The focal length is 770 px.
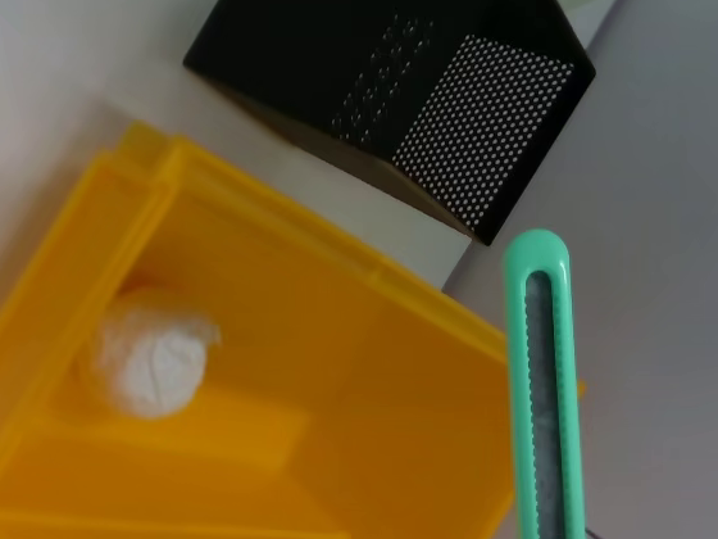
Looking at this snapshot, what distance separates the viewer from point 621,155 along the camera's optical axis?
1.423ft

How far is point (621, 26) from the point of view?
45.8 cm

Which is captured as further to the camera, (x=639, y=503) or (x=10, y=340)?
(x=639, y=503)

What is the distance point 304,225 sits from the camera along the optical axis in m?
0.22

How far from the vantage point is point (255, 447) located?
403 mm

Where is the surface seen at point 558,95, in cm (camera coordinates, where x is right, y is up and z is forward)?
(7.0, 6.1, 27.2)

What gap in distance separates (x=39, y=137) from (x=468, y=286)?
0.28m

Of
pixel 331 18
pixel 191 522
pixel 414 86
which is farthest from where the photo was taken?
pixel 191 522

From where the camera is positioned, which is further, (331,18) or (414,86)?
(331,18)

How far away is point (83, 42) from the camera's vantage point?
25.7 cm

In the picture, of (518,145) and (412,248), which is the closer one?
(518,145)

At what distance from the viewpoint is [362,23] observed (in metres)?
0.24

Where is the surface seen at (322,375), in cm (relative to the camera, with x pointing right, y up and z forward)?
(-1.9, -5.6, 41.0)

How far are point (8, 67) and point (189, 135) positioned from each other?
0.07 metres

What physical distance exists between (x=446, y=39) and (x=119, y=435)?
22.0 centimetres

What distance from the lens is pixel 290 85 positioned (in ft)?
0.81

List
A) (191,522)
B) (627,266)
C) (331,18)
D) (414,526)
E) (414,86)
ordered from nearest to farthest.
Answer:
(414,86) → (331,18) → (191,522) → (414,526) → (627,266)

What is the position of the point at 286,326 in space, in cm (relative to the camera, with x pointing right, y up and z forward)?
(-3.5, -2.8, 37.8)

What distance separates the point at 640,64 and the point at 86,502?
1.192 ft

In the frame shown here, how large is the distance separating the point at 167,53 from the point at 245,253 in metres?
0.10

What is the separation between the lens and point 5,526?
0.25 meters

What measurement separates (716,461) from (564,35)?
8.81 inches

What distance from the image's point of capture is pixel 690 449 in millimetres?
374
